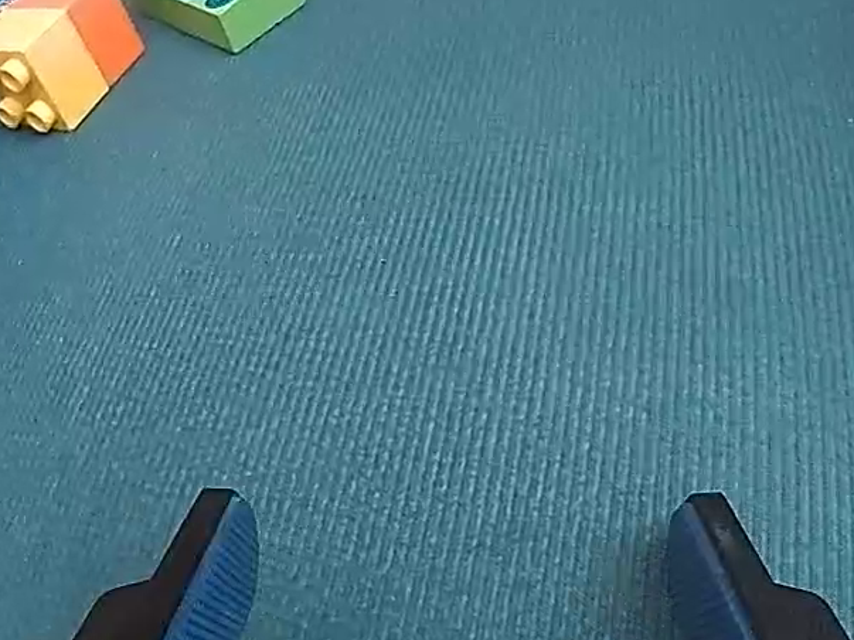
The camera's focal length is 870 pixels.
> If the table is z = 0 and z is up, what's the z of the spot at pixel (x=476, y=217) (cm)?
Its height is 0.0 centimeters.
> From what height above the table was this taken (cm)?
The camera is at 12.7 centimeters.
